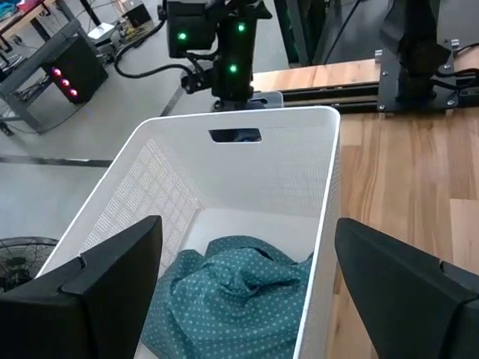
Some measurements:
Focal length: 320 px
The teal cloth seen at x=227, y=303, left or right of the fingertips, and how much? Answer in meters. Leave out the unit. Count right as positive. Answer: -0.005
What is the remaining forward travel for the fingers to reach the teal cloth seen at x=227, y=303? Answer in meters. Leave out the unit. Answer: 0.201
